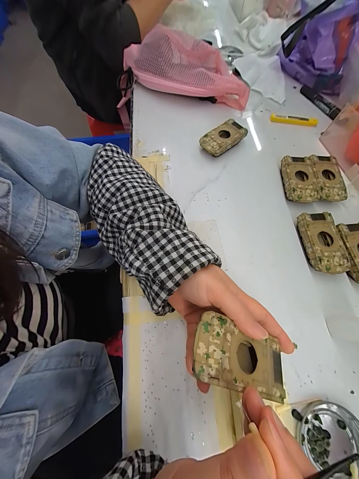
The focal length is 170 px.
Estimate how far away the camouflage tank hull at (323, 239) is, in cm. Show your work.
Edge pixels: (310, 213), (334, 274)
Actual span parallel to the image plane ≈ 10.3 cm
Apparent span = √((334 − 310)² + (274 − 213)²) = 66 px
Distance from the camera = focal length × actual span / apparent span = 170 × 10.3 / 66 = 26.5 cm
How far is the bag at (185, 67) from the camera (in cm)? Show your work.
Edge pixels: (124, 50), (249, 87)
Actual span parallel to the image plane ≈ 30.0 cm
Apparent span = √((249 − 124)² + (87 − 50)²) = 130 px
Distance from the camera = focal length × actual span / apparent span = 170 × 30.0 / 130 = 39.2 cm
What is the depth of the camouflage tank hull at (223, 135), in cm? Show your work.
Edge pixels: (204, 150), (241, 125)
Actual span parallel to the image plane ≈ 9.0 cm
Apparent span = √((241 − 204)² + (150 − 125)²) = 45 px
Distance from the camera = focal length × actual span / apparent span = 170 × 9.0 / 45 = 34.0 cm
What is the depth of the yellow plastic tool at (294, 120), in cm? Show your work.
Edge pixels: (269, 117), (317, 123)
Actual span parallel to the image plane ≈ 11.0 cm
Apparent span = √((317 − 269)² + (123 − 117)²) = 48 px
Distance from the camera = focal length × actual span / apparent span = 170 × 11.0 / 48 = 39.0 cm
